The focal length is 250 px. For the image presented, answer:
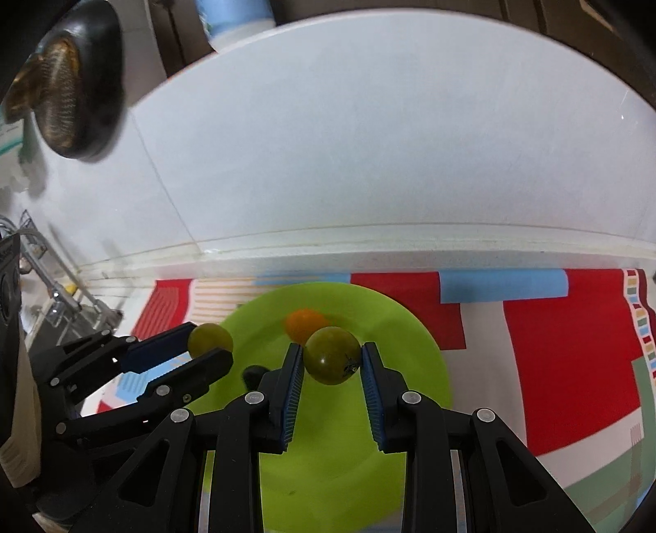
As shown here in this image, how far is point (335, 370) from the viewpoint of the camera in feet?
0.339

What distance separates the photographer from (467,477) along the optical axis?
0.048 metres

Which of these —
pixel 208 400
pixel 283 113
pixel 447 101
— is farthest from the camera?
pixel 208 400

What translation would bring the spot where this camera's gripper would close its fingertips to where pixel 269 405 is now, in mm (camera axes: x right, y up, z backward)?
(-21, -3, 57)

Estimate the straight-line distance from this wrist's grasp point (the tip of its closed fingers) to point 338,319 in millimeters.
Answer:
92

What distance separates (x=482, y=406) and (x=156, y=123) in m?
0.375

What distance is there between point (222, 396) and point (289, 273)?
0.141 m

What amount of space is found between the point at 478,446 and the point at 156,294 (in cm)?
38.6

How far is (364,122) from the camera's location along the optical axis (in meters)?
0.157

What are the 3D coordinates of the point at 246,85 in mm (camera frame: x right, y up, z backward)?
(-65, 149, -141)

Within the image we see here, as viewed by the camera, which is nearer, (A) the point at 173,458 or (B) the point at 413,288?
(A) the point at 173,458

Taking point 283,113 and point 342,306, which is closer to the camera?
point 283,113

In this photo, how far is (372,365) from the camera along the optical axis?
0.303ft

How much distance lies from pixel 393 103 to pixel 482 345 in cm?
20.5

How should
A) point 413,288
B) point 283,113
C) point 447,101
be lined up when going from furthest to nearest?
point 413,288 → point 283,113 → point 447,101

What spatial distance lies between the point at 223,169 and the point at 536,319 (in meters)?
0.327

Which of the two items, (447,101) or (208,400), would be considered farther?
(208,400)

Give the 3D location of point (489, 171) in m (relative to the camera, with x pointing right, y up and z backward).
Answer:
(0.129, 0.090, -0.164)

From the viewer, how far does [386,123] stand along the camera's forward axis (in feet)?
0.508

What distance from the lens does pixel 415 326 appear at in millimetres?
192

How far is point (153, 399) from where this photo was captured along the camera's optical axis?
0.080m

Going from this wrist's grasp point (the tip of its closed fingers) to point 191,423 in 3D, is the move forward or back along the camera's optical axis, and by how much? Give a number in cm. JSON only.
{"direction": "back", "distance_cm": 7.1}

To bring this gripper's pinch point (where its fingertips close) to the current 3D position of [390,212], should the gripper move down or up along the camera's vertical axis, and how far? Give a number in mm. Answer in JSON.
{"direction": "up", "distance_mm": 98}

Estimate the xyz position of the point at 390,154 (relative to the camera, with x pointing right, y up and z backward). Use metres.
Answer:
(0.045, 0.098, -0.174)

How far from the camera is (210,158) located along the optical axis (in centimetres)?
19.2

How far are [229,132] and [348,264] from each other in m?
0.165

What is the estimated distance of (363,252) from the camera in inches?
9.20
